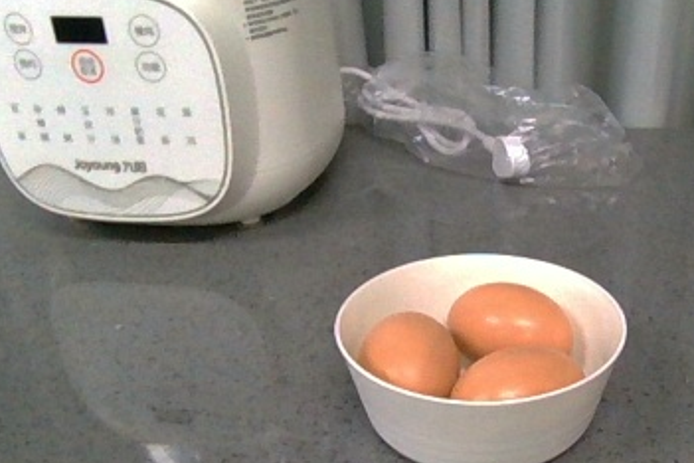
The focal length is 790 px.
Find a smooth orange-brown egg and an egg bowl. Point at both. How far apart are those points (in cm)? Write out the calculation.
Smooth orange-brown egg: at (517, 370), depth ≈ 29.2 cm
Egg bowl: at (455, 436), depth ≈ 28.4 cm
Difference in the image plane ≈ 3.2 cm
Depth difference = 29.2 − 28.4 = 0.8 cm
Straight-line distance = √(difference in the image plane² + depth difference²) = √(3.2² + 0.8²) = 3.3 cm
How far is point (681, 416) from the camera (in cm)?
33.9
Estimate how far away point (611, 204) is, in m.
0.552
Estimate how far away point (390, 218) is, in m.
0.529
